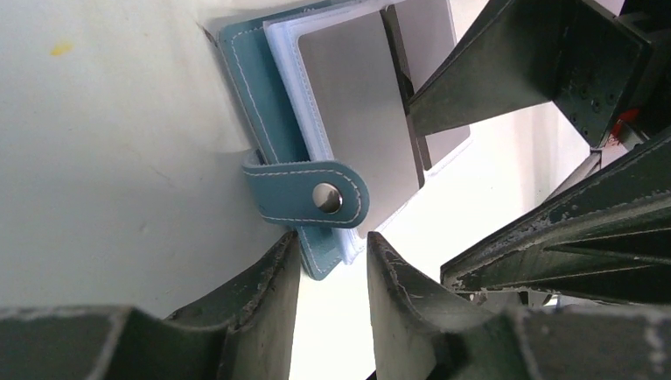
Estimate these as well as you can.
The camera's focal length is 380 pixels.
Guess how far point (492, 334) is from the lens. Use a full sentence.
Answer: The range from the camera to point (492, 334) is 1.5 in.
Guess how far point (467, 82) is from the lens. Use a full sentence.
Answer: The range from the camera to point (467, 82) is 6.8 in.
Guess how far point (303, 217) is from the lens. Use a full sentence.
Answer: The range from the camera to point (303, 217) is 4.7 in.
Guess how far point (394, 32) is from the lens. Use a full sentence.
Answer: The range from the camera to point (394, 32) is 6.9 in.
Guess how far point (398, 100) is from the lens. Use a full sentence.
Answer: The range from the camera to point (398, 100) is 7.0 in.
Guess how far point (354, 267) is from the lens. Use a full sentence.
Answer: The range from the camera to point (354, 267) is 7.2 in.
